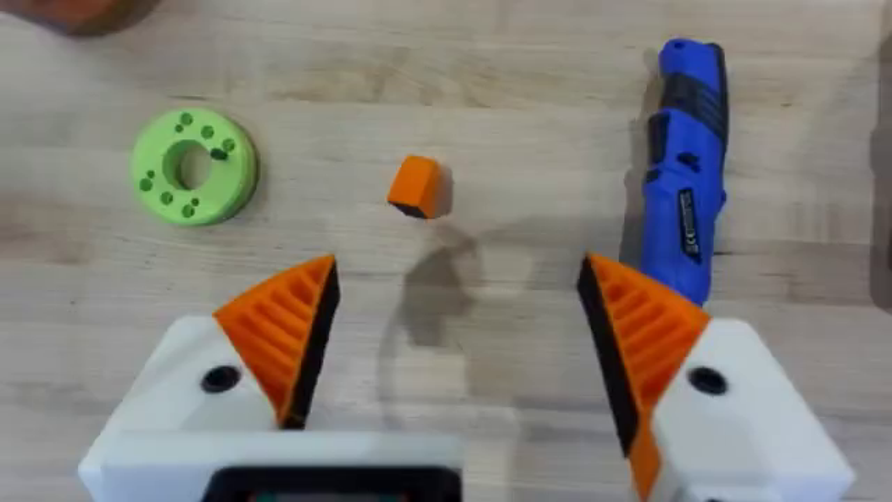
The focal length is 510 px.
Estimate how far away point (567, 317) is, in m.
0.383
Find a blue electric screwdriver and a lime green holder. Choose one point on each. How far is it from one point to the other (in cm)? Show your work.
Blue electric screwdriver: at (689, 123), depth ≈ 35.0 cm
Lime green holder: at (190, 127), depth ≈ 37.9 cm
Difference in the image plane ≈ 35.8 cm
Depth difference = 37.9 - 35.0 = 2.9 cm
Distance = √(difference in the image plane² + depth difference²) = √(35.8² + 2.9²) = 35.9 cm
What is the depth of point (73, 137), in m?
0.404
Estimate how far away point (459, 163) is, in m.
0.392
